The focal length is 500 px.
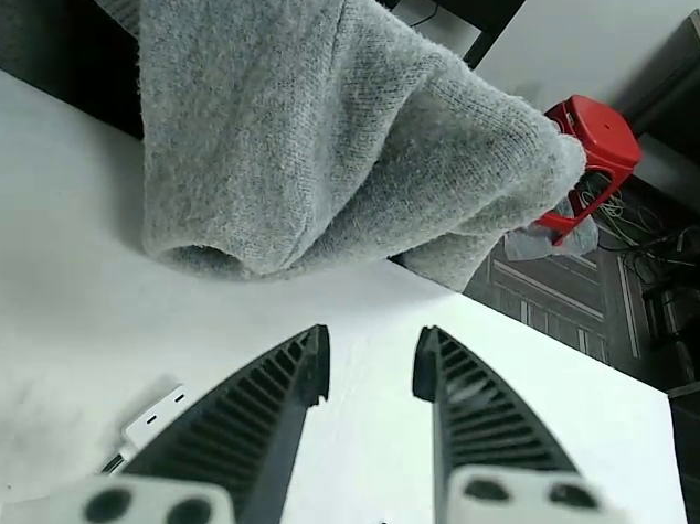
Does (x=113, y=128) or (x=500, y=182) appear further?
(x=113, y=128)

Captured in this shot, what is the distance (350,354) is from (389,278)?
96 mm

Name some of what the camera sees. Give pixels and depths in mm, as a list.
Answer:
- grey sleeve [329,142]: 267 mm
- white socket [152,421]: 354 mm

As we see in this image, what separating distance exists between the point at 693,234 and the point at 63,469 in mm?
2108

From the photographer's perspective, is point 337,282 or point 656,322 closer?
point 337,282

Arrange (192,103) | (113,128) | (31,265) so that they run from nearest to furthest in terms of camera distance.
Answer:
(192,103) < (31,265) < (113,128)

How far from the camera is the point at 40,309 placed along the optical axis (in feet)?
1.204

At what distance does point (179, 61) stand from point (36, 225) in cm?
21.8

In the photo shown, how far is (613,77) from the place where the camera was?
1.657 m

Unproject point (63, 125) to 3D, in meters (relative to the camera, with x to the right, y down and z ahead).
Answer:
(-0.258, -0.123, 0.449)

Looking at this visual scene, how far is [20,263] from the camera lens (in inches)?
14.85

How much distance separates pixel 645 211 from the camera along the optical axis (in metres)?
2.041

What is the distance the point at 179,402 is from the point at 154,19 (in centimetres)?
25.4

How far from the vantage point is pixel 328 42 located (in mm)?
239

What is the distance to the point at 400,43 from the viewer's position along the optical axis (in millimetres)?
243

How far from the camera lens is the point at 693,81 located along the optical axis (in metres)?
1.490

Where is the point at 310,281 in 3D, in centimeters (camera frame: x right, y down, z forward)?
(-3.6, 1.8, 46.4)

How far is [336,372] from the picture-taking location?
42.9 centimetres
